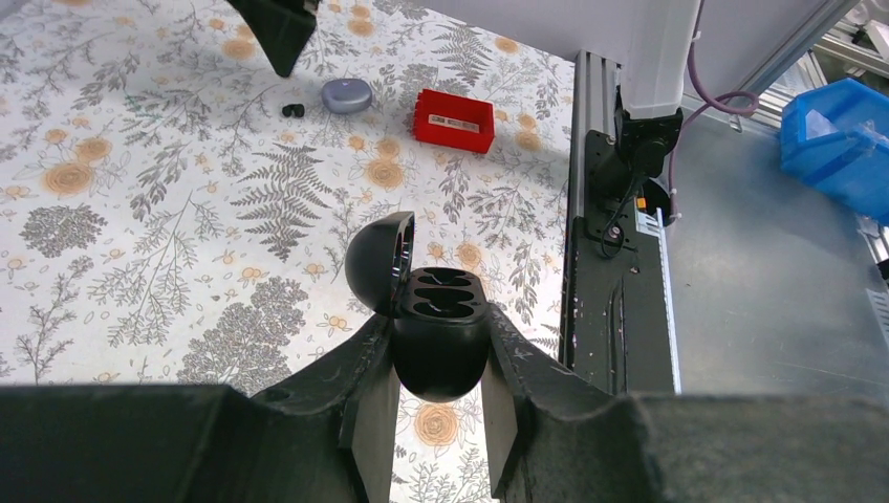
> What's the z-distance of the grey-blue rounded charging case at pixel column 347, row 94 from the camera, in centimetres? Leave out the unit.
55.7
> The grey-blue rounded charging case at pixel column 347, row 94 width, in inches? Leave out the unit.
2.4
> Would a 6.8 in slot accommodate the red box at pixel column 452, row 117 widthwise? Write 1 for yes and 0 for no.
1
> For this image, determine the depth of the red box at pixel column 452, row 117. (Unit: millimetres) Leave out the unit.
615
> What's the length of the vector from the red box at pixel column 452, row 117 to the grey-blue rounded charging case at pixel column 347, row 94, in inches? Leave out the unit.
5.6
